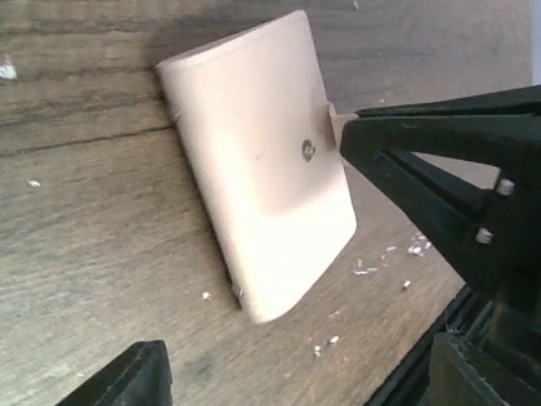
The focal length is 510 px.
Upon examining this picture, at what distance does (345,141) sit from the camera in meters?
0.193

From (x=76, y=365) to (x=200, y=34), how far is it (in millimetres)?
119

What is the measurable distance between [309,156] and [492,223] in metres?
0.080

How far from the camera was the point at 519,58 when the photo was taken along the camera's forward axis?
0.557m

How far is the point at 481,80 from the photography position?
448 mm

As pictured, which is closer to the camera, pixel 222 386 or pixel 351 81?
pixel 222 386

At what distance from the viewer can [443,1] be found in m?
0.370

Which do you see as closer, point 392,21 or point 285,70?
point 285,70

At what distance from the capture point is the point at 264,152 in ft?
0.618

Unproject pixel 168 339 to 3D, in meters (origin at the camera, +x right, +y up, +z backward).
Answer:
(-0.036, -0.048, -0.180)

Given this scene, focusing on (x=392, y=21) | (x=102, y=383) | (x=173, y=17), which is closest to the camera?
(x=102, y=383)

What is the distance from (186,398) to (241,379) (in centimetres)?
3.0

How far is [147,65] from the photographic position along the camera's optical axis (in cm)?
16.8

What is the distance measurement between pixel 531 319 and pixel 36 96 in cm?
15.5

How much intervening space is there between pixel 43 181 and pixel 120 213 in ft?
0.088

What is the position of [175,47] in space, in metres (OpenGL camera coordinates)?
(-0.033, 0.055, -0.176)

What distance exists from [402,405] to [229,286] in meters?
0.202

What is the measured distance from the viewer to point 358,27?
0.273 m

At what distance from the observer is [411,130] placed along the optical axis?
17.0cm

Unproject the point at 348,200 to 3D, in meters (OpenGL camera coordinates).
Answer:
(0.037, 0.001, -0.240)

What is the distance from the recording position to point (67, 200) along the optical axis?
149mm

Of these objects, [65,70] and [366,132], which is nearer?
[65,70]

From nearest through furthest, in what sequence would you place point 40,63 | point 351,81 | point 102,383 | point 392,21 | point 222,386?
1. point 102,383
2. point 40,63
3. point 222,386
4. point 351,81
5. point 392,21
